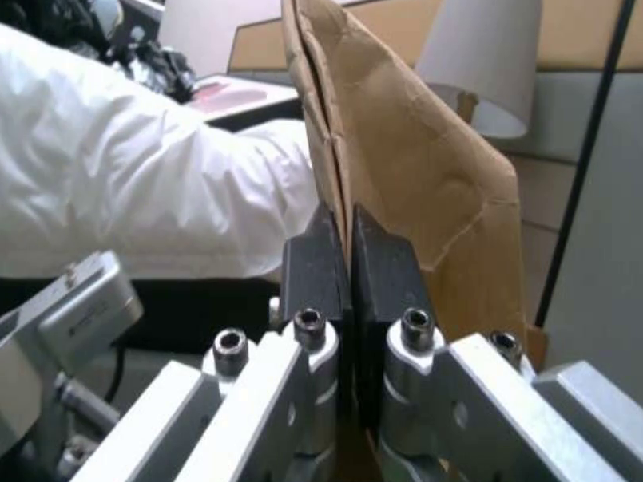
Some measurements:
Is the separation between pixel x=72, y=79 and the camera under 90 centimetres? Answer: yes
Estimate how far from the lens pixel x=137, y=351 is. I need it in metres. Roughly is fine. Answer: 0.71 metres
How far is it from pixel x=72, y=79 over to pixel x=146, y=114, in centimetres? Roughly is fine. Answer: 11 centimetres
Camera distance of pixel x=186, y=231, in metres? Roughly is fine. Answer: 0.70 metres
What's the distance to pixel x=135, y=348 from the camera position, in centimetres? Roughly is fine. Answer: 72 centimetres
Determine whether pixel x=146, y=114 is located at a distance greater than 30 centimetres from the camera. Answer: yes
